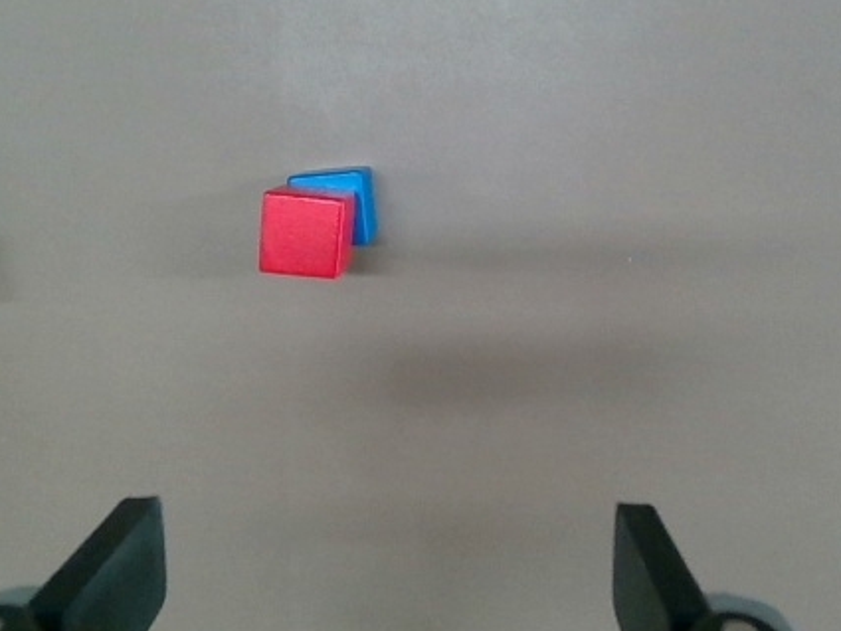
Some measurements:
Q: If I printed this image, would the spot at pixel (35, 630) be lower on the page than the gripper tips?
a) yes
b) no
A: a
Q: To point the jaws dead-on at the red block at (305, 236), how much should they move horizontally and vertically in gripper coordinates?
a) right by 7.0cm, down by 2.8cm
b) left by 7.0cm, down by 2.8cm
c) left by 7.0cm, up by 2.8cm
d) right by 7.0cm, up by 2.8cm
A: c
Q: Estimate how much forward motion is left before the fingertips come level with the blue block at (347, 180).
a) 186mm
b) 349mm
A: b
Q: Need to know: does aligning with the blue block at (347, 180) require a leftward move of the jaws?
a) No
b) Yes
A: b
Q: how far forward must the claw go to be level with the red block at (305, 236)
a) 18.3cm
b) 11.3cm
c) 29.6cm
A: c
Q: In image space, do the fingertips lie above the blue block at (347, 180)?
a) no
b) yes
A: a
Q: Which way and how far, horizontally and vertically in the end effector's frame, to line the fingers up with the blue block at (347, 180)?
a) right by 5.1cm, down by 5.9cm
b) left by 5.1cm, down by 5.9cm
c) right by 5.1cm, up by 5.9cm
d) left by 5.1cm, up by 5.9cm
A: d
